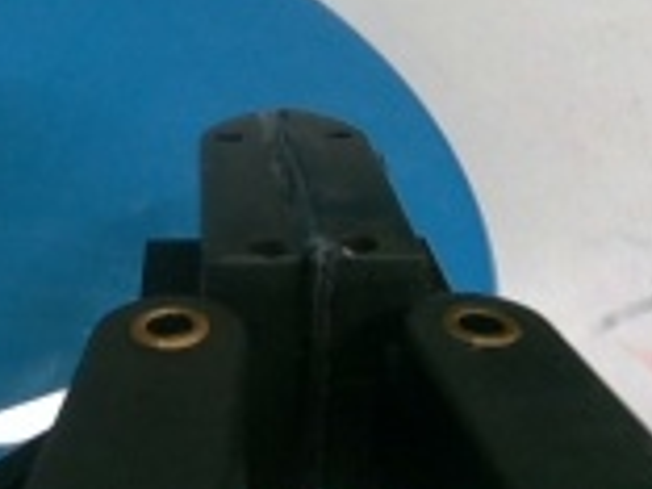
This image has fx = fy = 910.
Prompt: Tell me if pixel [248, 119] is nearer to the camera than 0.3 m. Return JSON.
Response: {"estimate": true}

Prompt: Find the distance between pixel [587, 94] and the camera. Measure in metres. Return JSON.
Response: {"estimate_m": 0.258}

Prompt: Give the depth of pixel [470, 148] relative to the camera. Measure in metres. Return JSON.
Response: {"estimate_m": 0.219}

